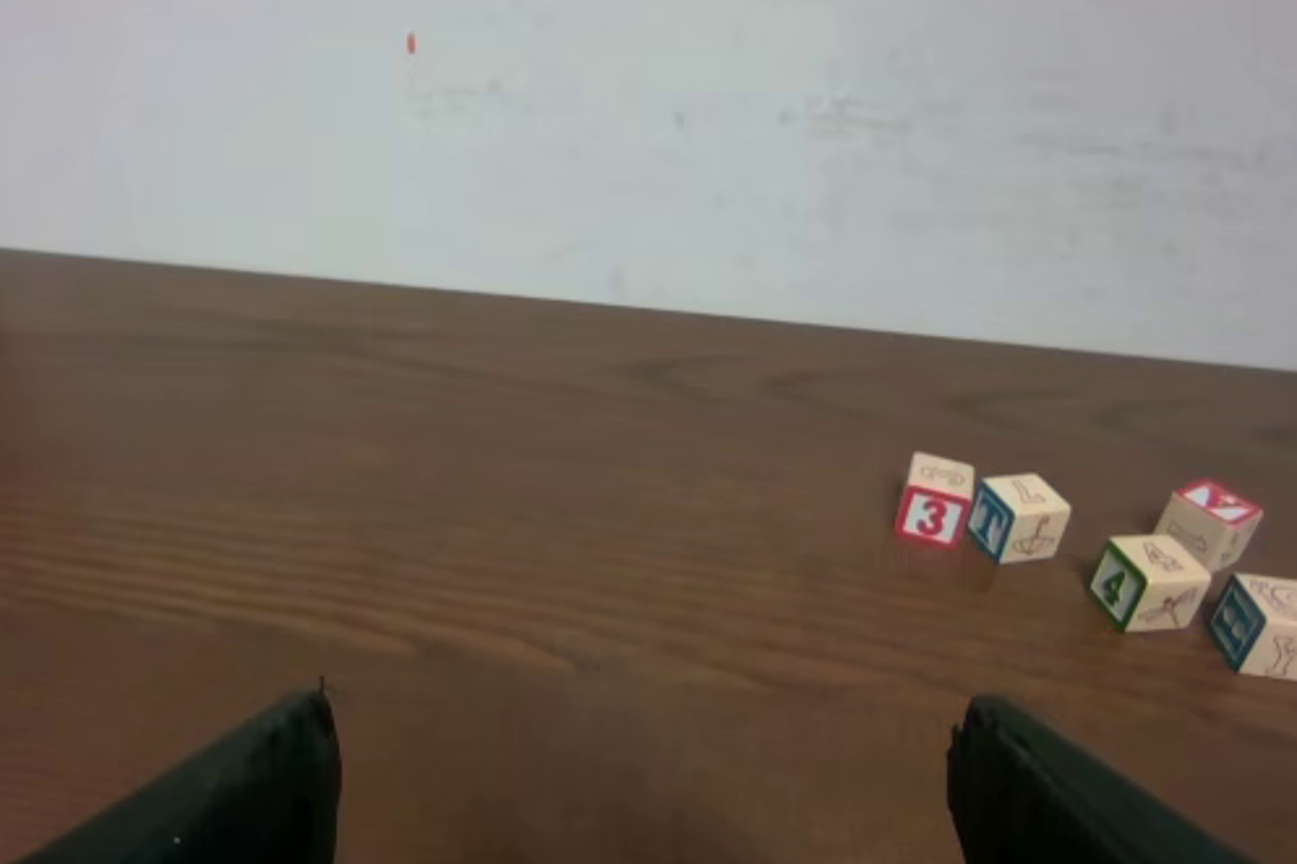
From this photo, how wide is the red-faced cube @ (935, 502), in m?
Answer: 0.028 m
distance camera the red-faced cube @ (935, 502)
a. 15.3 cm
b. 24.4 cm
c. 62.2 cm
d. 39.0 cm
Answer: d. 39.0 cm
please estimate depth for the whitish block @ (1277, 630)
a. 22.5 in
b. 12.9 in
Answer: b. 12.9 in
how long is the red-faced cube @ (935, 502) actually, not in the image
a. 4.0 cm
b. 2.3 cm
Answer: a. 4.0 cm
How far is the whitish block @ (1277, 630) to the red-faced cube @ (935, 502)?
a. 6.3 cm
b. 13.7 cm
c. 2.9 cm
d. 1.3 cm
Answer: b. 13.7 cm
